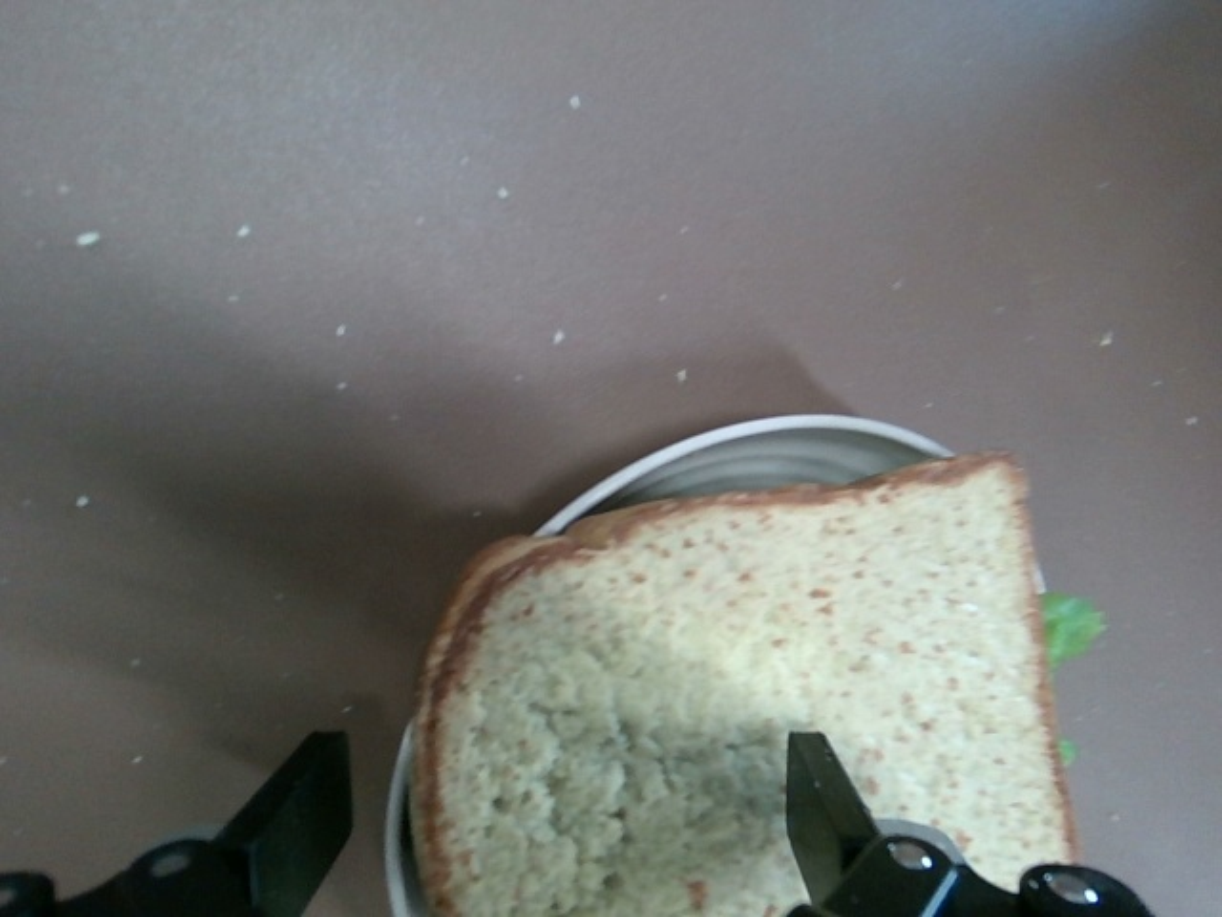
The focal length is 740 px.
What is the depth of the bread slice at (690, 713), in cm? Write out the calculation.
True span ≈ 14.1 cm
Opposite edges: (417, 752), (1045, 663)
Apparent span = √((1045 − 417)² + (752 − 663)²) = 634 px
Distance from the camera = focal length × true span ÷ apparent span = 740 × 14.1 ÷ 634 = 16.5 cm
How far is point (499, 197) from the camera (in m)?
0.168
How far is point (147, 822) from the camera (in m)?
0.174
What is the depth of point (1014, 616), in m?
0.168
